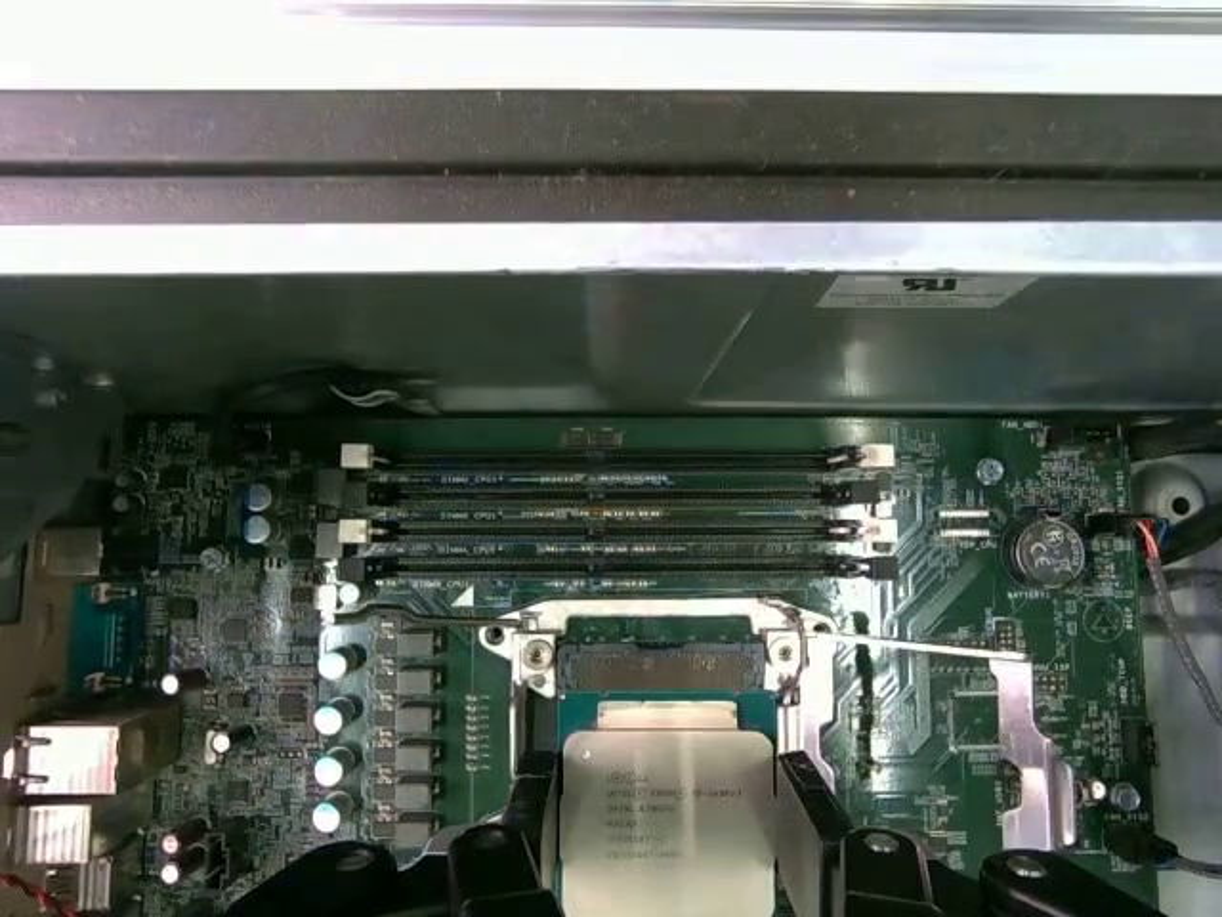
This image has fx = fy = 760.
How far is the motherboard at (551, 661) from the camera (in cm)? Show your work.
True span ≈ 30.4 cm
Endpoints: (71, 669), (1140, 652)
Span in pixels = √((1140 − 71)² + (669 − 652)²) = 1069 px
Distance from the camera = focal length × true span ÷ span in pixels = 760 × 30.4 ÷ 1069 = 21.6 cm
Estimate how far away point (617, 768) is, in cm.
15.2
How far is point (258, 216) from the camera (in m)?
0.074
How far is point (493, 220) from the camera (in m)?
0.074
